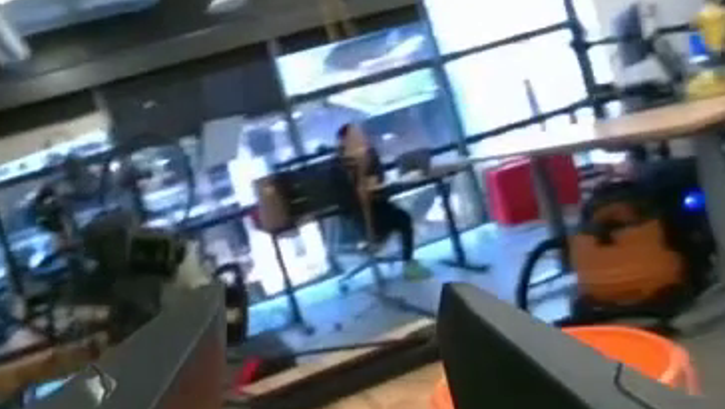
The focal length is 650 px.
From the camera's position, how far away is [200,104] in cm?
511.3

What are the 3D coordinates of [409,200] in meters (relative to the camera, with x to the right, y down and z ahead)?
(0.362, -0.032, 5.352)

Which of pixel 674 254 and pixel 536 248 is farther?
pixel 536 248

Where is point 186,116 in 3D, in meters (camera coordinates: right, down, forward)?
(-1.418, -0.703, 5.088)

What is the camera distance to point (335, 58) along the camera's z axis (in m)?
5.34

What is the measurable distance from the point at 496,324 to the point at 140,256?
0.58 m

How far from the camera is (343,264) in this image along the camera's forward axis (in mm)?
5056

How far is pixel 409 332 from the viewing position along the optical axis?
0.97m

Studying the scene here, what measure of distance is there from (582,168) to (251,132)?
251.3 centimetres

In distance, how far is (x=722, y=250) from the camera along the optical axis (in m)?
3.06

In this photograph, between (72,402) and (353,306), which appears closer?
(72,402)

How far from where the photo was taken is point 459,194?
216.29 inches

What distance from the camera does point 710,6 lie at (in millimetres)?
3813

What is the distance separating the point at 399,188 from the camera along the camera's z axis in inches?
200.30

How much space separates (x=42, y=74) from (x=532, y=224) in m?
4.17

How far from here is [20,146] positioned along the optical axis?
15.813ft

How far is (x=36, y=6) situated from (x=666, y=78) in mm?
4306

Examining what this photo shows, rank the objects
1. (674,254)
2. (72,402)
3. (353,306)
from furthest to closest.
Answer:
(353,306) → (674,254) → (72,402)

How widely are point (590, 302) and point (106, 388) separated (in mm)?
3523

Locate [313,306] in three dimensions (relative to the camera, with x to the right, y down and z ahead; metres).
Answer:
(-0.389, 0.785, 5.013)

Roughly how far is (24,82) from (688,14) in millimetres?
4765

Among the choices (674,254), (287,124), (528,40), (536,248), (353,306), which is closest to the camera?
(674,254)

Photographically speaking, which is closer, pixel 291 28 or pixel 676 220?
pixel 676 220
